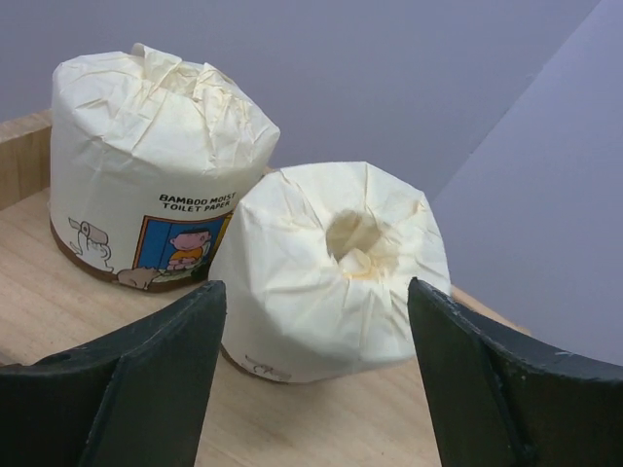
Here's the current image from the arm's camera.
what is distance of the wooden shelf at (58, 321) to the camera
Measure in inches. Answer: It's about 8.5 inches away.
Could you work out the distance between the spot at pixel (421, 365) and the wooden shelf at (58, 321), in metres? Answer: Approximately 0.201 metres.
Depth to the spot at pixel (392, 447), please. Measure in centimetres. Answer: Around 25.9 centimetres.
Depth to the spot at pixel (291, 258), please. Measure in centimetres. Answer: Estimated at 15.6 centimetres.
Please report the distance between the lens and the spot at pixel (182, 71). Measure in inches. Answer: Depth: 8.6 inches.
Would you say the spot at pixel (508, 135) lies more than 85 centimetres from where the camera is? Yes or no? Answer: No
